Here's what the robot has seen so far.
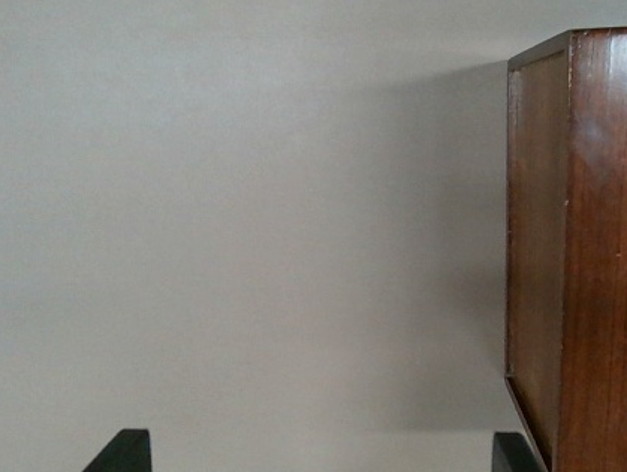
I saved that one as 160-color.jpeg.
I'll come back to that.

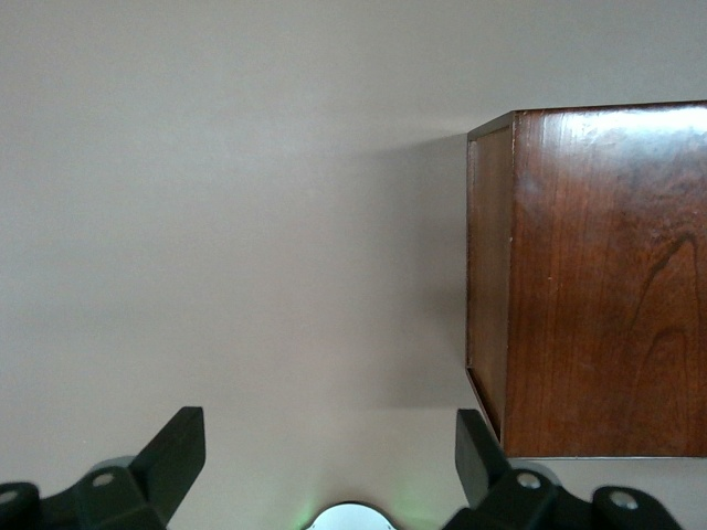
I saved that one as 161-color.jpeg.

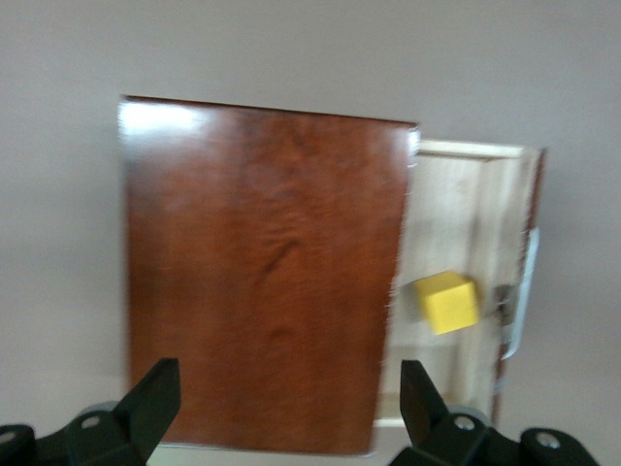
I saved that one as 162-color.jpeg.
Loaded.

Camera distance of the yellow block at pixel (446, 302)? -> 41.1 cm
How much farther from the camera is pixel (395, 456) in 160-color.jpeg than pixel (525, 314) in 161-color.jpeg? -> 26.3 cm
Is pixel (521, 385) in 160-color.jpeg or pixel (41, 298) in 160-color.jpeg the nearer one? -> pixel (521, 385) in 160-color.jpeg
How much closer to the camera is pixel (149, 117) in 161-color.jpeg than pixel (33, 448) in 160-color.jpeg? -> 13.3 cm
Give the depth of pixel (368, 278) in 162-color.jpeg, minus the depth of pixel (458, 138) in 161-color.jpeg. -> -22.4 cm
